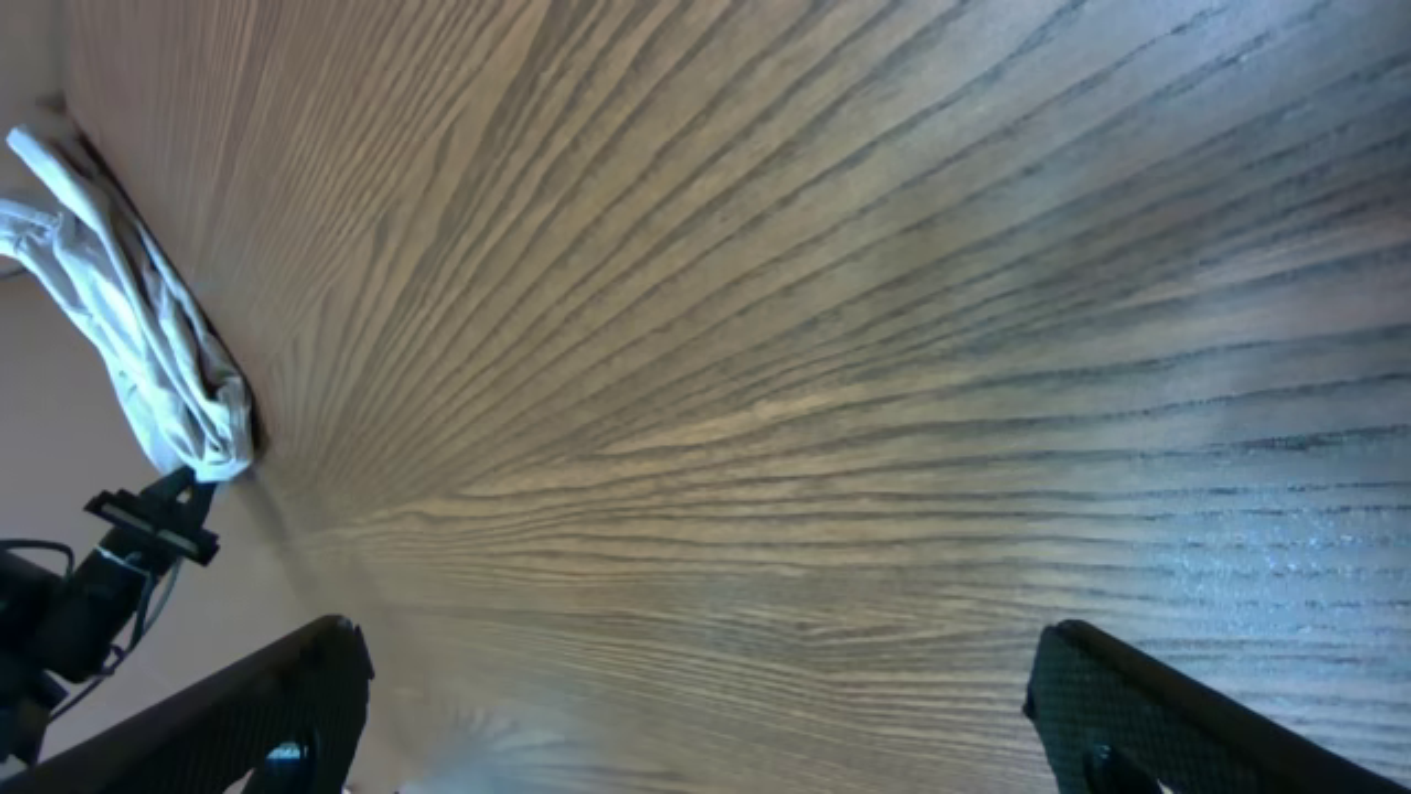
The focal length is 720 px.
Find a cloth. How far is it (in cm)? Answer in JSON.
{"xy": [80, 241], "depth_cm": 54.7}
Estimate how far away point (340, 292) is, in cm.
35.2
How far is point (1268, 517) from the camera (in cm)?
12.5
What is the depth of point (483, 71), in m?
0.21
